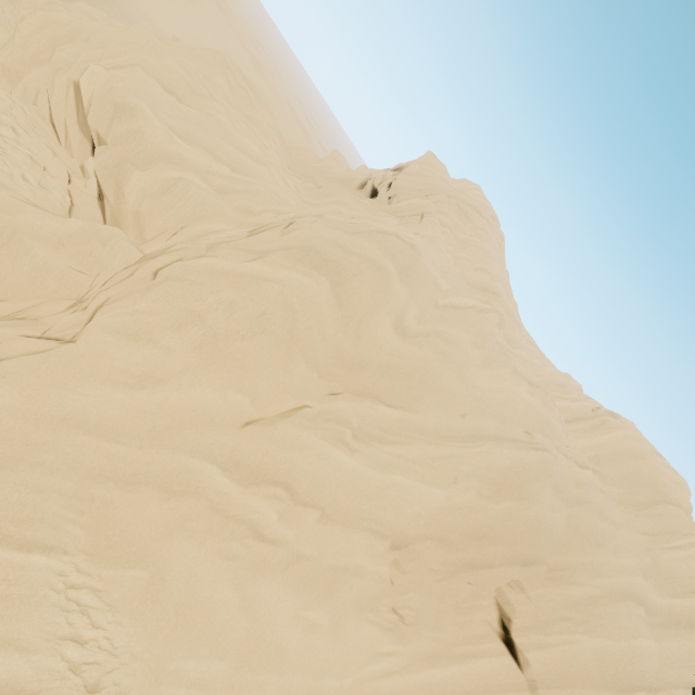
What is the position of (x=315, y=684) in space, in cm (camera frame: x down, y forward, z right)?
(776, 800, -74)

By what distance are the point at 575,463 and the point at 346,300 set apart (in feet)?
34.7

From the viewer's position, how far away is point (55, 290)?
31.9ft

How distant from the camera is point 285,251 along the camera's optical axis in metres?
7.43

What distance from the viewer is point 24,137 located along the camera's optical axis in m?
11.8

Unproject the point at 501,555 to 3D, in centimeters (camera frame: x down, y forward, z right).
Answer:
(600, 1002, 443)

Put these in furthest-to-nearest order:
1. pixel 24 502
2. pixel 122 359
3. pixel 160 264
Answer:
pixel 160 264, pixel 122 359, pixel 24 502

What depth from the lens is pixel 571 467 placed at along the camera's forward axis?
40.1 ft

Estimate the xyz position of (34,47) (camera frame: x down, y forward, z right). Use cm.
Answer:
(-1277, 1477, -1332)

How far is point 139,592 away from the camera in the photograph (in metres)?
6.07

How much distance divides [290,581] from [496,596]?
7.72m

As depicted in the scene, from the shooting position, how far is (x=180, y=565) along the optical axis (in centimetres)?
644

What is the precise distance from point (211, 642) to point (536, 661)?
9.67 meters

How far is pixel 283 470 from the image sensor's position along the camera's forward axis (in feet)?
24.5

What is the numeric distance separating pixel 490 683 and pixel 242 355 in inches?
479

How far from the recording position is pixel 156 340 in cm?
685

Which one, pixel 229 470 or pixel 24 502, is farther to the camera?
pixel 229 470

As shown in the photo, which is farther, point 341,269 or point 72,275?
point 72,275

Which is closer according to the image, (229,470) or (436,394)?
(229,470)

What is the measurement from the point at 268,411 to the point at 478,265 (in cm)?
1366

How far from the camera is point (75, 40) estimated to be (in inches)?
508

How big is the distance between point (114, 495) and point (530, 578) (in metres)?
11.7

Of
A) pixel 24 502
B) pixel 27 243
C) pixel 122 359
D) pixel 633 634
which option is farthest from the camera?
pixel 633 634
